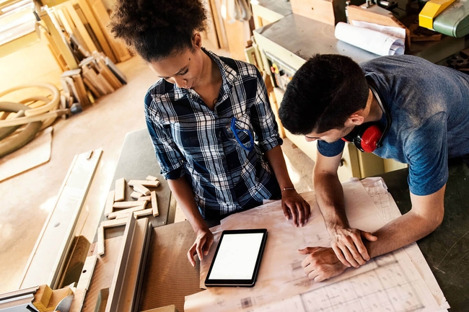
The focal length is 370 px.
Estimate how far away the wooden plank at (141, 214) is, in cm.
151.1
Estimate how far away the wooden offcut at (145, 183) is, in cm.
167.5
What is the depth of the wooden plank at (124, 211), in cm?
153.9
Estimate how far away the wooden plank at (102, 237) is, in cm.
142.9
